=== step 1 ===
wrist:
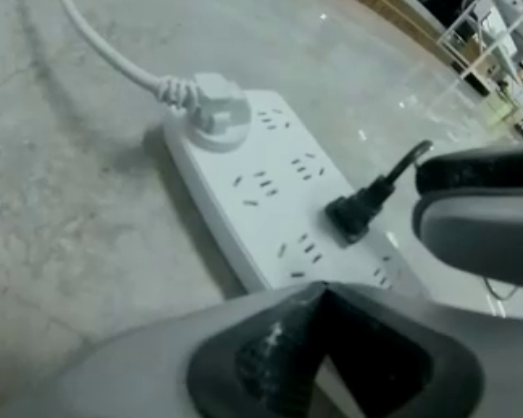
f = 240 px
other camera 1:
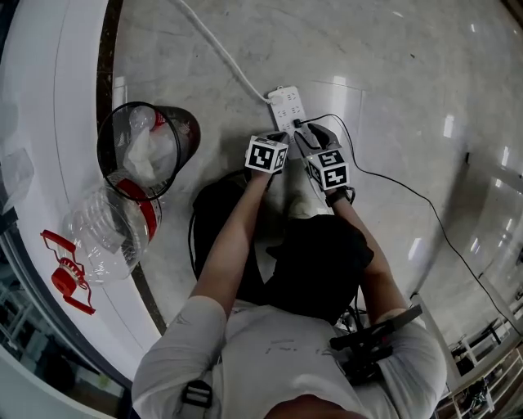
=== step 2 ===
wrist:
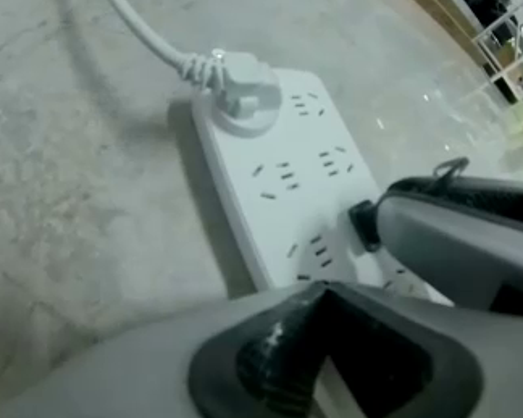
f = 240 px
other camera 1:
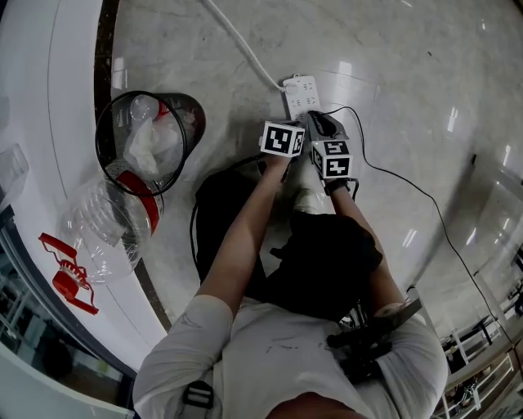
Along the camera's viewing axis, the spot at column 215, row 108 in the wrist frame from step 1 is 126 mm out.
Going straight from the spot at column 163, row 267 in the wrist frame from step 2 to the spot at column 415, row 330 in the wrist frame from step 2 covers 107 mm.
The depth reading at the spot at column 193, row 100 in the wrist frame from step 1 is 120 mm.
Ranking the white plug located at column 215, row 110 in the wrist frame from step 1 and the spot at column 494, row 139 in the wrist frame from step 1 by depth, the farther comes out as the spot at column 494, row 139 in the wrist frame from step 1.
